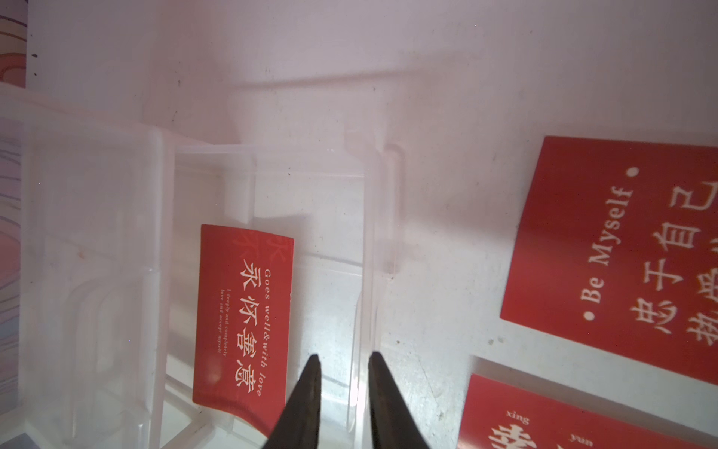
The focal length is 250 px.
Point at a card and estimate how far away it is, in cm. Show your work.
Location: (245, 259)
Edges: (238, 416), (247, 229)
Apparent size = sqrt((247 - 238)**2 + (416 - 229)**2) = 187 px
Actual size ~ 13.9 cm
Distance = focal length * actual size / apparent size = 250 * 13.9 / 187 = 18.6 cm
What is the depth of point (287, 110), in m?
0.190
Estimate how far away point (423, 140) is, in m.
0.154
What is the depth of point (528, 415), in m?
0.138
